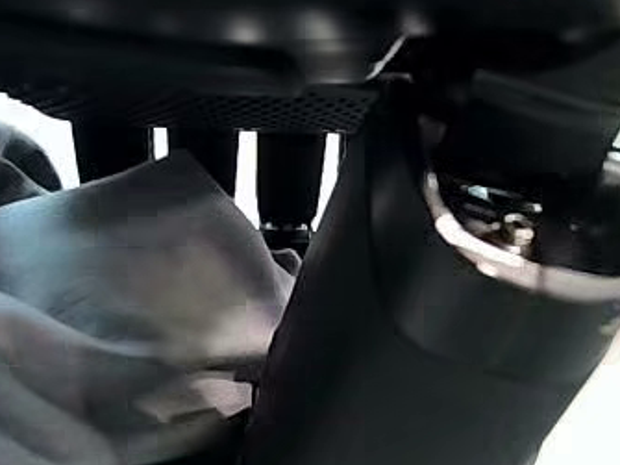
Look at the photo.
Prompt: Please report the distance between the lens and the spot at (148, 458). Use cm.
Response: 7.8 cm

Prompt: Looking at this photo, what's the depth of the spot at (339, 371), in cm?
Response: 6.5 cm

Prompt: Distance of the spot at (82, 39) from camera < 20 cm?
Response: yes

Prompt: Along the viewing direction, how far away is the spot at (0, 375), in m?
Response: 0.069 m

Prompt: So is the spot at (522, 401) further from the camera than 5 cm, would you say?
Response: yes

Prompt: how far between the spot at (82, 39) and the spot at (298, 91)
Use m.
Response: 0.028 m

